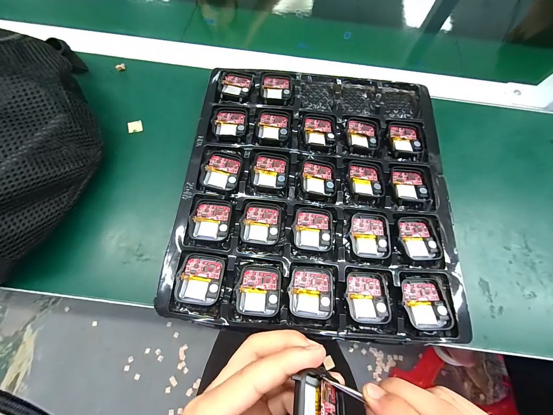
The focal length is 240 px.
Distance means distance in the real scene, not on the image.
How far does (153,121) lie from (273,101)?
5.95 inches

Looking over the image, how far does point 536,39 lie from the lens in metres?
0.847

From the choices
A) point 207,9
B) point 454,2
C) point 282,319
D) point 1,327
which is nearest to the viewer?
point 282,319

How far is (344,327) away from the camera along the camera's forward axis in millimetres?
200

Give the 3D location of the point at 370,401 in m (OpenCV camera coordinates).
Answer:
(0.056, 0.116, 0.143)

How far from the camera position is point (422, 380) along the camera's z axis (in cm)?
74.0

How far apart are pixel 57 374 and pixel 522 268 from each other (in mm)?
1206

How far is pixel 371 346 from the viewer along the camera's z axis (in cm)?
86.3

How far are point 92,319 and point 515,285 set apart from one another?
3.587 feet

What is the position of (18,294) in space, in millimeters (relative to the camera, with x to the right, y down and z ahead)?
(-899, 303, 828)

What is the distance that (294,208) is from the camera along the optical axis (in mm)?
234

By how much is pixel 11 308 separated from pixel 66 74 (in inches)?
40.37

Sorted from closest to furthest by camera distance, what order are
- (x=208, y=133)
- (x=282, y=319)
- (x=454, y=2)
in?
(x=282, y=319)
(x=208, y=133)
(x=454, y=2)

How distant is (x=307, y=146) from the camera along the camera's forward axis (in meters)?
0.257

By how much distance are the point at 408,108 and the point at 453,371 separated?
3.498 ft

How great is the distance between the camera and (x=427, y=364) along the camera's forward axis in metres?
0.772

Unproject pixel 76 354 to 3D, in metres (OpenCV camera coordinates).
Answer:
(-0.671, 0.493, 0.798)

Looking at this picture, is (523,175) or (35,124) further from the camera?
(523,175)

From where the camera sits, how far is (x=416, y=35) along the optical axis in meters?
0.673

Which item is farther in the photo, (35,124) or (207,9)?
(207,9)

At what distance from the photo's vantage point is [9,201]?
191 mm

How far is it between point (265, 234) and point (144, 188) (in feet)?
0.481

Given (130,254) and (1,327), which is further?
(1,327)
